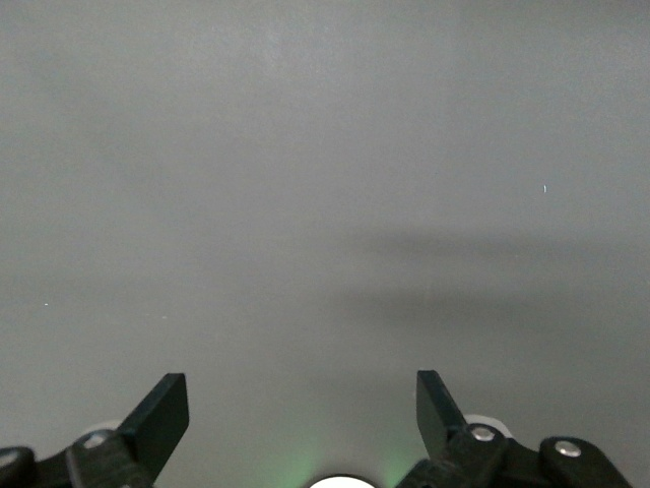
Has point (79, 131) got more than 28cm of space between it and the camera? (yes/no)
Yes
